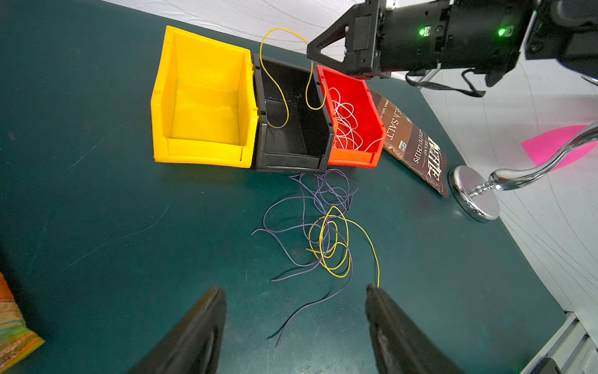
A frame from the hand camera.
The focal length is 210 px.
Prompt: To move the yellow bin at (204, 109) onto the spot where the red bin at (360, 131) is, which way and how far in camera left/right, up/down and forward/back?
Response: 28.7 centimeters right, 1.3 centimeters down, 9.5 centimeters forward

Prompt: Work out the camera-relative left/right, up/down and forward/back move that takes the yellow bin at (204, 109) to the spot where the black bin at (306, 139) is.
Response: 17.1 centimeters right, 3.7 centimeters down, 4.6 centimeters forward

